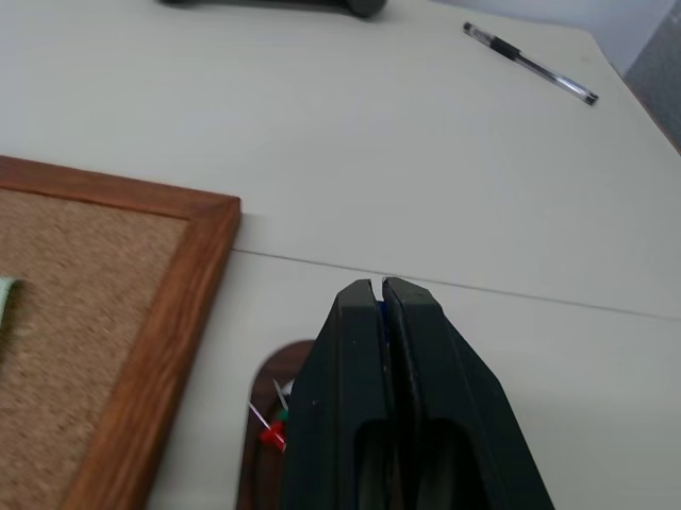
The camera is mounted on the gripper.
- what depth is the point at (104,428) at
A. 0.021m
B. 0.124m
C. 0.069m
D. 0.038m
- B
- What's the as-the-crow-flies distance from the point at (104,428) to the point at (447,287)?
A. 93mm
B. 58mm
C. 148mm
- C
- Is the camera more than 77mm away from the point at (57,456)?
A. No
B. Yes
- B
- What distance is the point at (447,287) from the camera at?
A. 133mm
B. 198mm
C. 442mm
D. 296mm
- B
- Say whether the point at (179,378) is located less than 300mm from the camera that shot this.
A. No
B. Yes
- B
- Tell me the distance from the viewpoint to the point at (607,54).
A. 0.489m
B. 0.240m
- A
